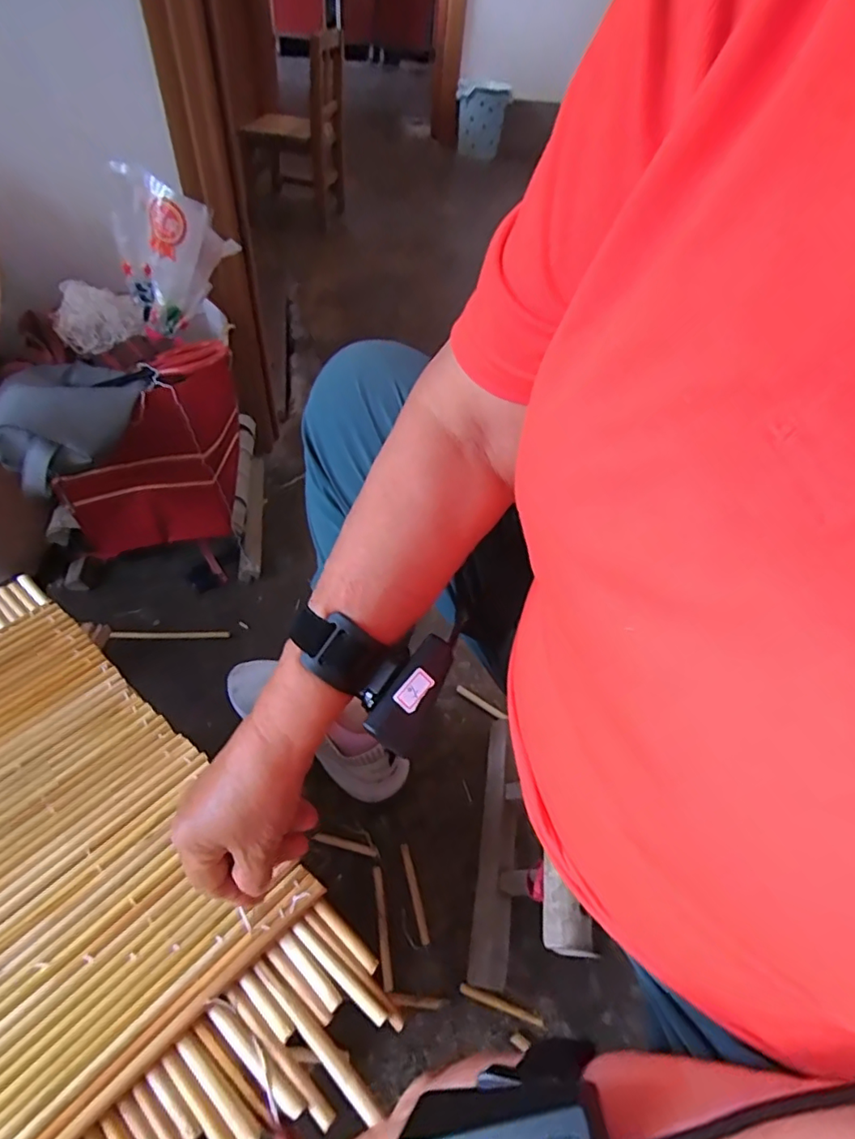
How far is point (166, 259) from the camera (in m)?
0.58
